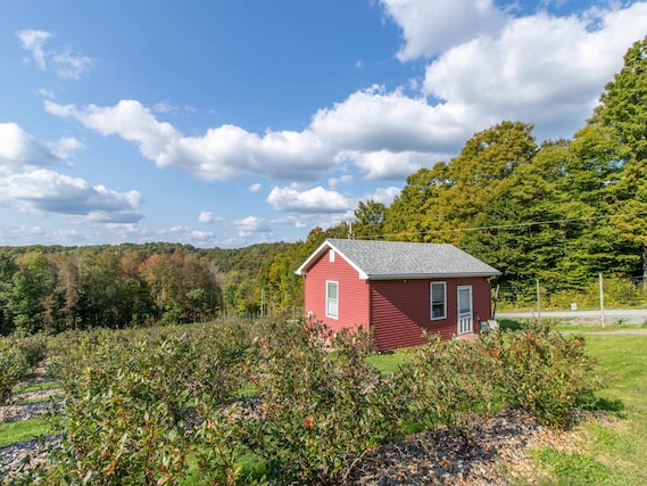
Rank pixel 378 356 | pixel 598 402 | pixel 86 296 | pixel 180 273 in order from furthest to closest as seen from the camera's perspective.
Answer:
pixel 180 273 > pixel 86 296 > pixel 378 356 > pixel 598 402

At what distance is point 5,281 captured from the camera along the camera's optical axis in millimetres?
31835

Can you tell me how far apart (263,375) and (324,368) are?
2.21 ft

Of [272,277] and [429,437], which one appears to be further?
[272,277]

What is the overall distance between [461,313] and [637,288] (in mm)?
12734

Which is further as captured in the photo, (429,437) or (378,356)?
(378,356)

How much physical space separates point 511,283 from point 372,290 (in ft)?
50.5

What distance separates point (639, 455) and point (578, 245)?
20.1 metres

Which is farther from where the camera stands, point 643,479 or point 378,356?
point 378,356

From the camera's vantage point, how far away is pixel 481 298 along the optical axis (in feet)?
48.0

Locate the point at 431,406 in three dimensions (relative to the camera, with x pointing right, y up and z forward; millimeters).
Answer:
(1179, -1780, 3606)

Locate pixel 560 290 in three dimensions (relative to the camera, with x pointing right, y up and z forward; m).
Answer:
(14.99, -3.03, 20.72)

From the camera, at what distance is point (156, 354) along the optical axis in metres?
3.64

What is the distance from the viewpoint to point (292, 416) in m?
2.95

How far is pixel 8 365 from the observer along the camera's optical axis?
18.4ft

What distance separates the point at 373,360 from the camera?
9.62 meters

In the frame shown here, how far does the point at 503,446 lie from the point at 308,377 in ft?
9.12

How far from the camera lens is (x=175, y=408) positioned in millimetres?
3611

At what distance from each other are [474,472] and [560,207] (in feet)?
73.0

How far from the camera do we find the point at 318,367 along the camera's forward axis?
11.6 ft

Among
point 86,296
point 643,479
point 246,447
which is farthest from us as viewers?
point 86,296

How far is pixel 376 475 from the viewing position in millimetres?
3473

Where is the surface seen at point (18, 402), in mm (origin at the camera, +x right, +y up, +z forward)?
(-6760, -3542, 7694)
